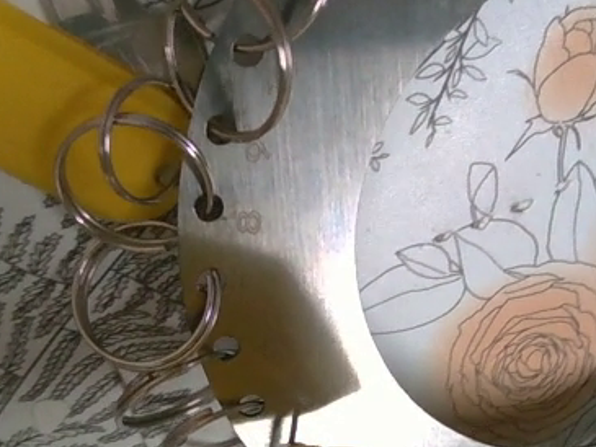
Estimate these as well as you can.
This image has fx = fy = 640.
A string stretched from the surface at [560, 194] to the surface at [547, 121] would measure 14 mm.
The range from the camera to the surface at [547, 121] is 109 mm.
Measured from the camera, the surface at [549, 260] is 119 mm away.
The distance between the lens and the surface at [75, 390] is 110 mm.
